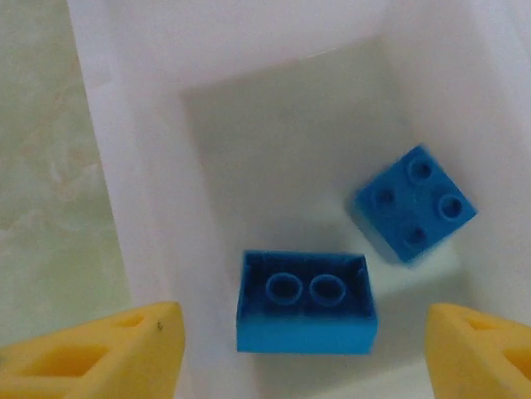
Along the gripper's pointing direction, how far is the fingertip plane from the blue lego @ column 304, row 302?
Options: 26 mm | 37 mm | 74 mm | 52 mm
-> 26 mm
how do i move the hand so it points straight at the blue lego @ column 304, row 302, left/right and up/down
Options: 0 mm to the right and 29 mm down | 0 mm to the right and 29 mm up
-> 0 mm to the right and 29 mm down
